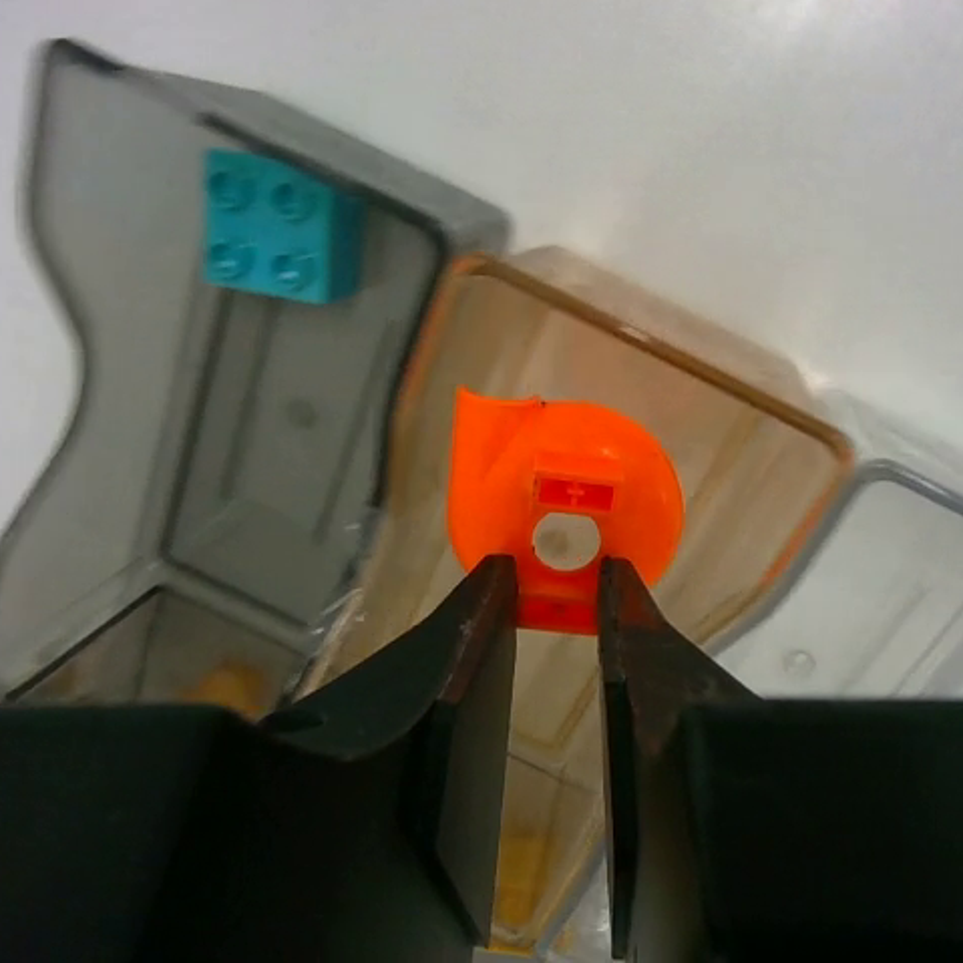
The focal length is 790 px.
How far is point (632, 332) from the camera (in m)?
0.141
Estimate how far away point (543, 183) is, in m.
0.190
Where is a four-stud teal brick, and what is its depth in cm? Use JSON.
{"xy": [280, 226], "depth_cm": 18.1}
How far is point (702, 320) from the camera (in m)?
0.196
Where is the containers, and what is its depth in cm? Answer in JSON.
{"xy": [632, 340], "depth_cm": 14.1}
